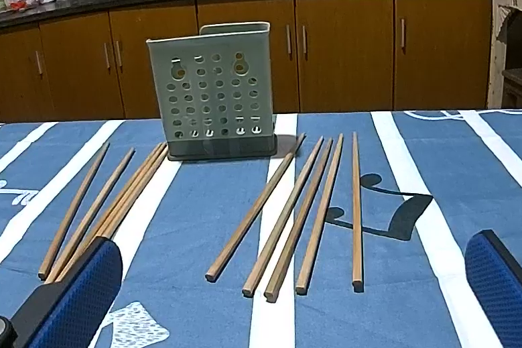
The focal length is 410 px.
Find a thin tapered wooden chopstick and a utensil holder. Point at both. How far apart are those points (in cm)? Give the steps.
Thin tapered wooden chopstick: at (271, 184), depth ≈ 41.1 cm
Utensil holder: at (212, 78), depth ≈ 44.1 cm
Gap in the image plane ≈ 12.7 cm
Depth gap = 44.1 - 41.1 = 3.0 cm
Distance = sqrt(gap in the image plane^2 + depth gap^2) = sqrt(12.7^2 + 3.0^2) = 13.0 cm
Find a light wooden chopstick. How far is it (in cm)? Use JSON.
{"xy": [271, 293], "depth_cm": 26.9}
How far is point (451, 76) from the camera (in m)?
1.618
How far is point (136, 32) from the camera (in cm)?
158.0
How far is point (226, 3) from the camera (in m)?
1.538
